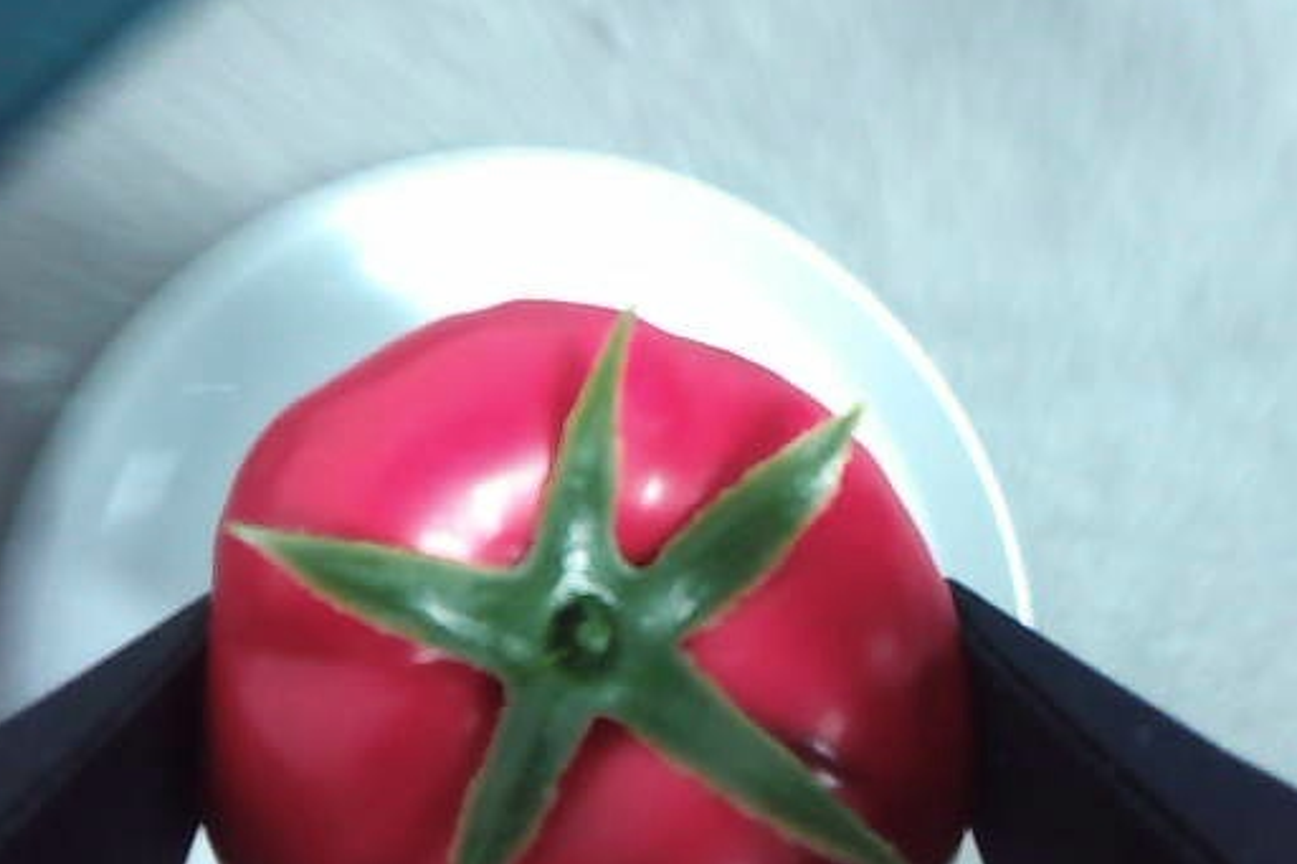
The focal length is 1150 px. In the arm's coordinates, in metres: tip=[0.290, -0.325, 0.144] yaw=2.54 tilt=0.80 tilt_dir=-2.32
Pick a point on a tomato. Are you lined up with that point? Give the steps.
Tomato: pixel (581, 649)
Going straight down, the gripper lands at: (595, 620)
Gap right in the picture: about -0.005 m
Gap up in the picture: about -0.007 m
Picture right, in the arm's axes = (cos(yaw), sin(yaw)) = (cos(2.54), sin(2.54)) = (-0.824, 0.566)
Picture up, in the arm's axes = (-sin(yaw), cos(yaw)) = (-0.566, -0.824)
Move = gap right * picture right + gap up * picture up = -0.005 * (-0.824, 0.566) + (-0.007) * (-0.566, -0.824) = (0.008, 0.003) m
New position = tip + move = (0.290, -0.325) + (0.008, 0.003) = (0.298, -0.322) m
Distance to move = sqrt(0.008^2 + 0.003^2) = 0.009 m
Lined up (within 0.02 m)? 0.009 < 0.02, so yes
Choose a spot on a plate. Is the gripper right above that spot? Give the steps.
Plate: pixel (165, 393)
Going straight down, the gripper lands at: (595, 620)
Gap right in the picture: about -0.070 m
Gap up in the picture: about 0.059 m
Picture right, in the arm's axes = (cos(yaw), sin(yaw)) = (cos(2.54), sin(2.54)) = (-0.824, 0.566)
Picture up, in the arm's axes = (-sin(yaw), cos(yaw)) = (-0.566, -0.824)
Move = gap right * picture right + gap up * picture up = -0.070 * (-0.824, 0.566) + 0.059 * (-0.566, -0.824) = (0.024, -0.088) m
New position = tip + move = (0.290, -0.325) + (0.024, -0.088) = (0.314, -0.413) m
Distance to move = sqrt(0.024^2 + (-0.088)^2) = 0.091 m
Lined up (within 0.02 m)? 0.091 >= 0.02, so no
